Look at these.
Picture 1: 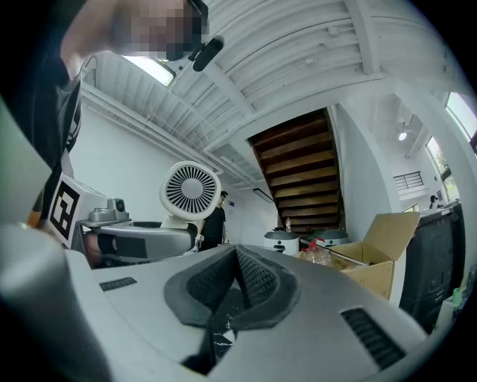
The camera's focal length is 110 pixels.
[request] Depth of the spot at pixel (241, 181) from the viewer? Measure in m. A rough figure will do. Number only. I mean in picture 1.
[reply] 3.1
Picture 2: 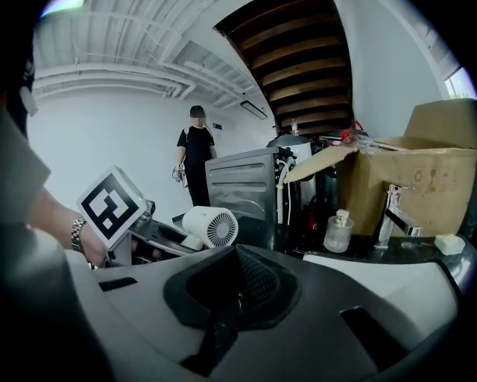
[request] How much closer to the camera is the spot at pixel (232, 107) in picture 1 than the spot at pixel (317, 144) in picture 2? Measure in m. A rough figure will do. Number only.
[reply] 0.3
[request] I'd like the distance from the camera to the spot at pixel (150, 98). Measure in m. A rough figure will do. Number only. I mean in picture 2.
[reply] 1.3
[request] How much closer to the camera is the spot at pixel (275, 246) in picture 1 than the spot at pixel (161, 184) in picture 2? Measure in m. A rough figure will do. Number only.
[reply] 0.2
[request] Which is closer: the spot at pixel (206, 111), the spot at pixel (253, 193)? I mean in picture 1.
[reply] spot at pixel (206, 111)
